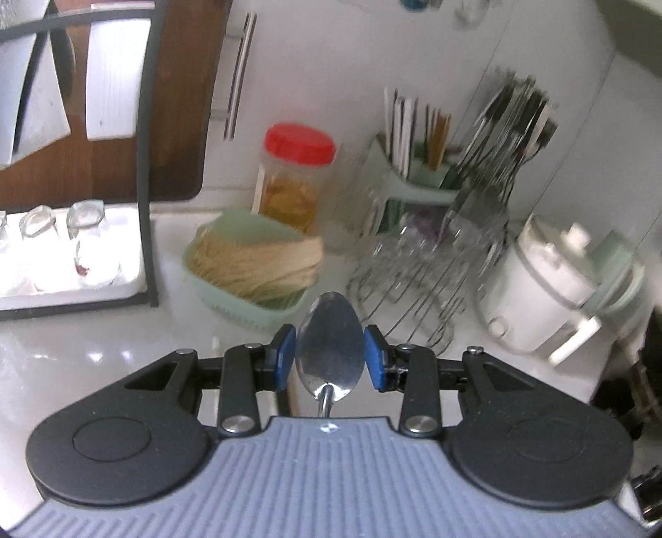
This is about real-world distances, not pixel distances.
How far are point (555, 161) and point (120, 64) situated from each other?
1141 millimetres

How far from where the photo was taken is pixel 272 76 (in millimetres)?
346

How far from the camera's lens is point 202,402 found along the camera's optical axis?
254 millimetres

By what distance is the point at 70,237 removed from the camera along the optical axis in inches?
9.77

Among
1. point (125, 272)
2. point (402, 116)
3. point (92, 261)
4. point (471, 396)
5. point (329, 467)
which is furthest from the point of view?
point (402, 116)

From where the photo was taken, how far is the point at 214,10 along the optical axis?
0.232 meters

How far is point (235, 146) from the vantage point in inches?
15.74

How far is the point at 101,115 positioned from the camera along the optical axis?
16.8 centimetres

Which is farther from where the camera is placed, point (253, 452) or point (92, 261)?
point (92, 261)

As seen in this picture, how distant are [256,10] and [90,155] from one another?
0.252m

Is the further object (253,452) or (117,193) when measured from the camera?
(117,193)

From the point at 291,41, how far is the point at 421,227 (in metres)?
0.289

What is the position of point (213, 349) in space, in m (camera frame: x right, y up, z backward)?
(-0.123, -0.094, -0.301)

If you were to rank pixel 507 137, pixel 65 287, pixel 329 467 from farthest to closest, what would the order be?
pixel 507 137 → pixel 65 287 → pixel 329 467

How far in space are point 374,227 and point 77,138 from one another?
1.257 feet

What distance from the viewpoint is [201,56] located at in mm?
256

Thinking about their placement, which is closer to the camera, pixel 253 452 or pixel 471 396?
pixel 253 452

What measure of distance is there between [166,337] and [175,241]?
0.156 metres

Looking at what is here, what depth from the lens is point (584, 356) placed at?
0.516 m

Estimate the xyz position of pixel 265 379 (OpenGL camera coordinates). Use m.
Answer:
(-0.022, -0.040, -0.098)

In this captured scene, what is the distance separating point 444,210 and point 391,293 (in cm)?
17.8

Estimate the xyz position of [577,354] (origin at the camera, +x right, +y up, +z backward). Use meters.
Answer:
(0.561, -0.212, -0.511)

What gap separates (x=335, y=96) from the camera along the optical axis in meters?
0.402
